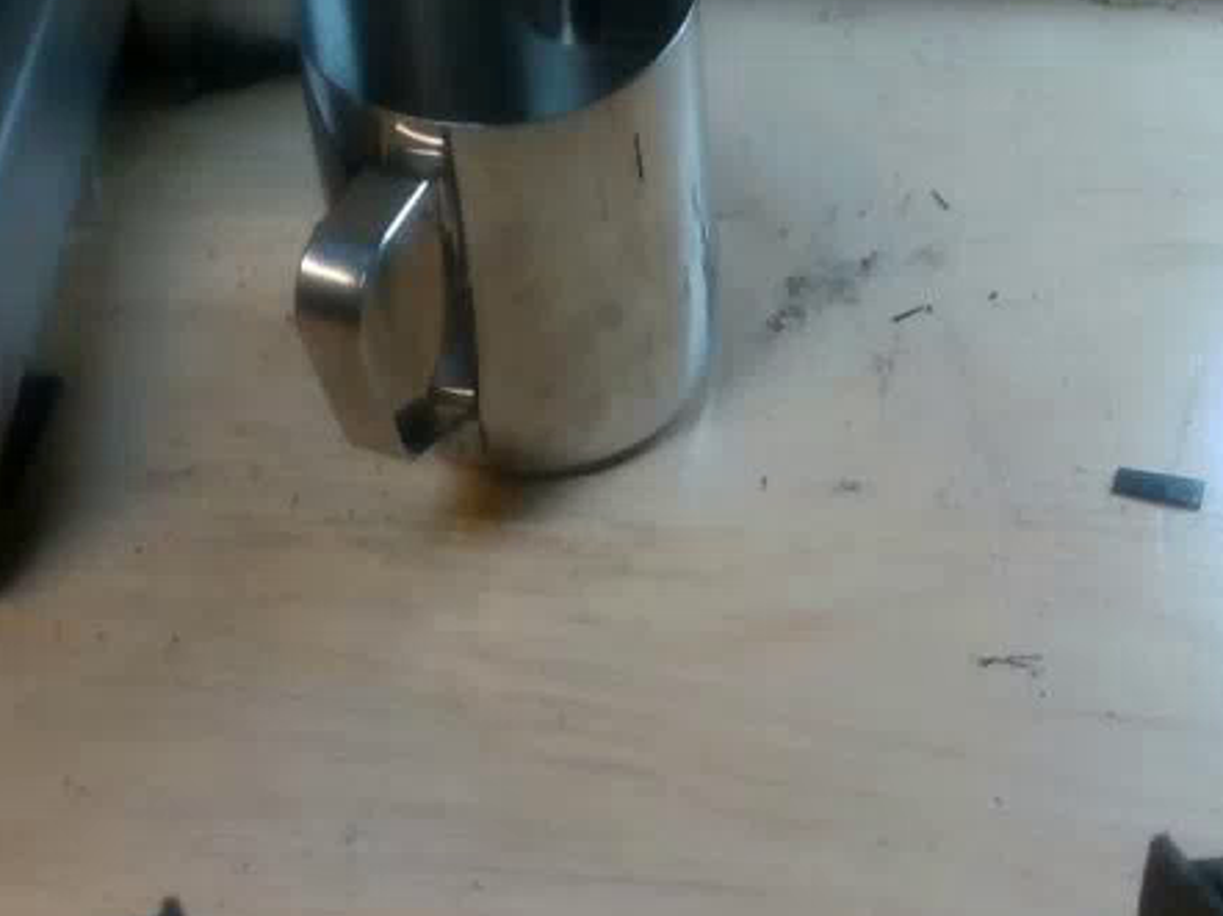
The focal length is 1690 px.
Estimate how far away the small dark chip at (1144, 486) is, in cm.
33.4
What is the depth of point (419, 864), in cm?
29.9
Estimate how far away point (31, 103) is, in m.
0.352
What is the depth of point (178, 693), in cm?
32.2
